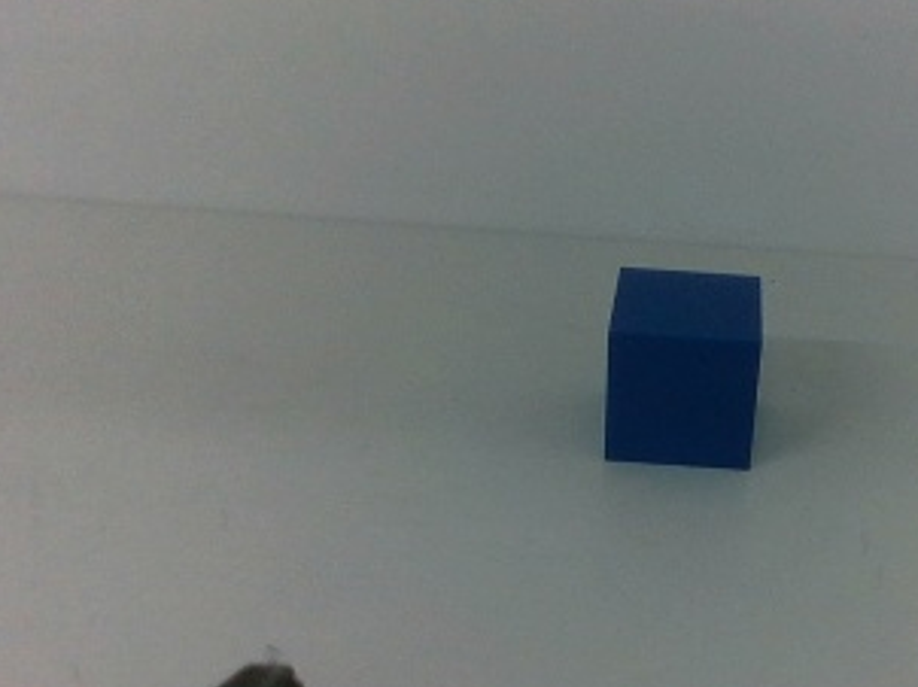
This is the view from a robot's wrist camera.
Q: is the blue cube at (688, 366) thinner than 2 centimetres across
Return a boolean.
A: false
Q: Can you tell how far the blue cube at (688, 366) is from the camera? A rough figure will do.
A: 46 centimetres
